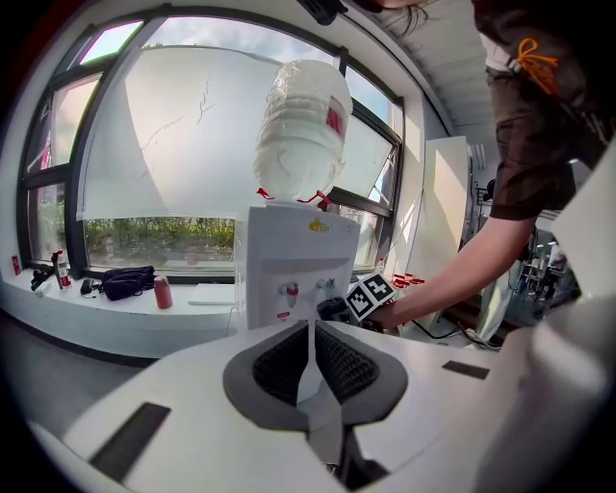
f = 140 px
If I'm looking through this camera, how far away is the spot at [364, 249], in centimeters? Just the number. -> 162.2
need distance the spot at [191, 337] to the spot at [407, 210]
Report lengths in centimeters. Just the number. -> 189.5
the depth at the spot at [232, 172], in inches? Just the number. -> 29.1
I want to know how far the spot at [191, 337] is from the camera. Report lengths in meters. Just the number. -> 0.487
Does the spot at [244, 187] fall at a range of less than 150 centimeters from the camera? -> yes
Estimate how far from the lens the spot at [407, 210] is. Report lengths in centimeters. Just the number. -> 129.0
